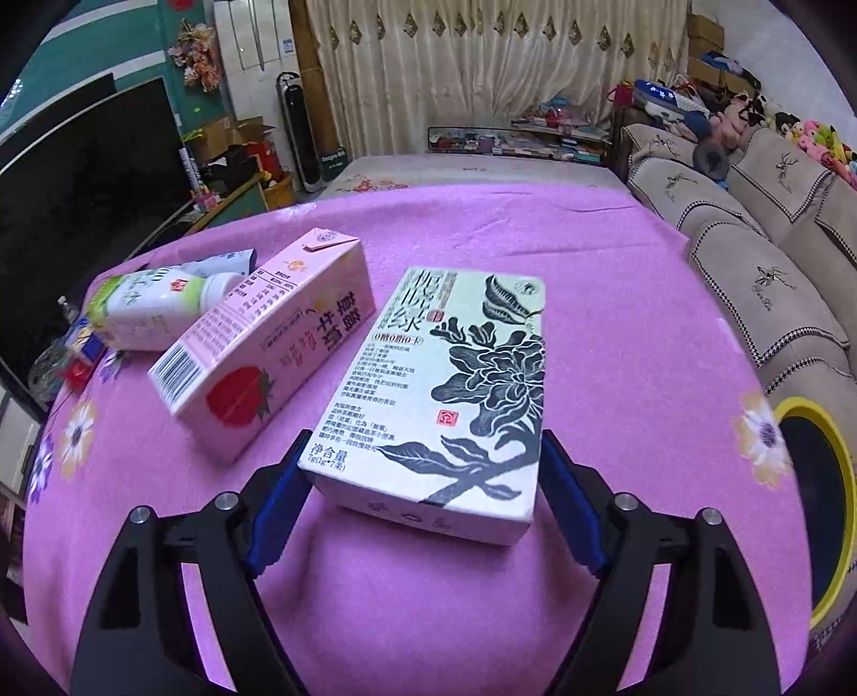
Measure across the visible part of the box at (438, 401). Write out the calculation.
Physical size ≈ 6.8 cm
Edge pixels: (335, 391), (543, 413)
Size in pixels = √((543 − 335)² + (413 − 391)²) = 209 px
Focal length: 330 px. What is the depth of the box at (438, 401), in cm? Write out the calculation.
Distance = focal length × physical size ÷ size in pixels = 330 × 6.8 ÷ 209 = 10.7 cm
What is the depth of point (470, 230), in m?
0.216
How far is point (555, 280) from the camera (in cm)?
18.4
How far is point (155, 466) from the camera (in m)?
0.127
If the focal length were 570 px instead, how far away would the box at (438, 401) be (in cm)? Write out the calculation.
Distance = focal length × physical size ÷ size in pixels = 570 × 6.8 ÷ 209 = 18.5 cm
